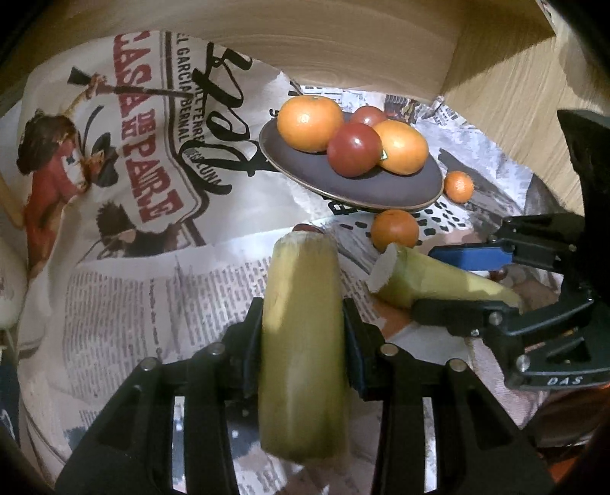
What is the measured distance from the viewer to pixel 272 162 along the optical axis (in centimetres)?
18.0

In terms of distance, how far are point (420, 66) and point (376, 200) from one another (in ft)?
1.286

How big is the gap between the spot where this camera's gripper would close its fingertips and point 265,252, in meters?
0.045

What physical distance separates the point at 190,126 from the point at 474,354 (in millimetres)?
325

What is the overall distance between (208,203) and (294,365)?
14.3 cm

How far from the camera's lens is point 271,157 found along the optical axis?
185 mm

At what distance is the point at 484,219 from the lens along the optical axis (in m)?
0.207

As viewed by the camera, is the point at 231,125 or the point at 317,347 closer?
the point at 317,347

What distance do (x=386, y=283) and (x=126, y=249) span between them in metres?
0.170

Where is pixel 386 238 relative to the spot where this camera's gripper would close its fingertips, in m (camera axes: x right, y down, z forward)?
(0.054, -0.039, 0.018)

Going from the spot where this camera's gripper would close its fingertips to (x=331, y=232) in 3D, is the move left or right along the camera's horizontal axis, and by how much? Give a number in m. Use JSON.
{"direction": "right", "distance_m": 0.019}

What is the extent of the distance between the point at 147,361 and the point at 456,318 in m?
0.136

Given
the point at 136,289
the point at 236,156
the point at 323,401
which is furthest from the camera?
the point at 236,156

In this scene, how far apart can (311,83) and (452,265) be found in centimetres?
34.5

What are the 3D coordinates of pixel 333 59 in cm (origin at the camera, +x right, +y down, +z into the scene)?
(4.6, -30.2, 29.1)

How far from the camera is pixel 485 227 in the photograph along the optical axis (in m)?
0.197

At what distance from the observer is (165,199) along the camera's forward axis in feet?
0.555

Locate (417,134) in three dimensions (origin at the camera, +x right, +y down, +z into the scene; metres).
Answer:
(0.112, -0.110, 0.194)

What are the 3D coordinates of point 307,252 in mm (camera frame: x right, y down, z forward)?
(1, 3, 113)

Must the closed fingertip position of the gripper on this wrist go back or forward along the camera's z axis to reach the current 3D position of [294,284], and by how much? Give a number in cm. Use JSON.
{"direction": "back", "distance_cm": 3.0}

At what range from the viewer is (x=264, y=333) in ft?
0.296

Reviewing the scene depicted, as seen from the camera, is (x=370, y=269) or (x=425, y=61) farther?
(x=425, y=61)

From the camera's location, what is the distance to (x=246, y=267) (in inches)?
5.54

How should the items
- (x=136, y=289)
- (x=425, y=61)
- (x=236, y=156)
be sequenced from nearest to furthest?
(x=136, y=289), (x=236, y=156), (x=425, y=61)

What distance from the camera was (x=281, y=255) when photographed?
116 mm

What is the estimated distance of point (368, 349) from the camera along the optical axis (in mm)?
78

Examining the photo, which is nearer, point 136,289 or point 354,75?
point 136,289
